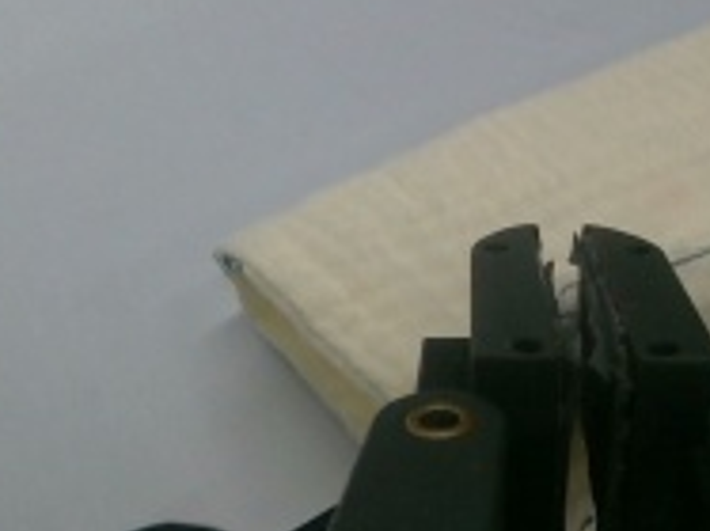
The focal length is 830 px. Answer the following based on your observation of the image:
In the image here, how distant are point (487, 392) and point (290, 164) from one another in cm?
15.2

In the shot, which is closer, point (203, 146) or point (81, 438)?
point (81, 438)

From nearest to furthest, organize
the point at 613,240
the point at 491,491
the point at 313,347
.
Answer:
the point at 491,491 < the point at 613,240 < the point at 313,347

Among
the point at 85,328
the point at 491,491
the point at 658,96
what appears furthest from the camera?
the point at 658,96

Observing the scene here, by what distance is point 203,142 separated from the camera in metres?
0.236

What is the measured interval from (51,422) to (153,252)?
0.049 metres

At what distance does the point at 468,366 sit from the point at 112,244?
0.137 meters

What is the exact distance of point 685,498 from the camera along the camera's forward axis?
0.257 feet

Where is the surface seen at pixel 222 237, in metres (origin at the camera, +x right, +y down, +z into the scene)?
(-0.031, -0.007, 0.209)

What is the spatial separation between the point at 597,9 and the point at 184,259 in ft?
0.541

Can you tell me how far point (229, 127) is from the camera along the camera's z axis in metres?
0.240

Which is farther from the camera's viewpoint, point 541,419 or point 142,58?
point 142,58

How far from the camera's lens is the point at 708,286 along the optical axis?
0.486ft

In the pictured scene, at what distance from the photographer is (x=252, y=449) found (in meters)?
0.166

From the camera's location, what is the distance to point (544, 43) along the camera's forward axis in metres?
0.262

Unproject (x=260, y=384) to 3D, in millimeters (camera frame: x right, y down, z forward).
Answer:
(-19, 25, 177)

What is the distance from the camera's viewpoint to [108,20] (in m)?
0.285

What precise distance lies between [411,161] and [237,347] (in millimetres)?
68

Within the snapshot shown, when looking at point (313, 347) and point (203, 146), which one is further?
point (203, 146)

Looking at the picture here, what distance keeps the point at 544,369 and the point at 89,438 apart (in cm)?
11.6

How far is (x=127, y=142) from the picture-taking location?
0.238 metres

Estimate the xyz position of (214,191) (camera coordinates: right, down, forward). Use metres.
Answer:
(-0.034, -0.018, 0.222)

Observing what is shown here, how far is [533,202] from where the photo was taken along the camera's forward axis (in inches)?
7.89
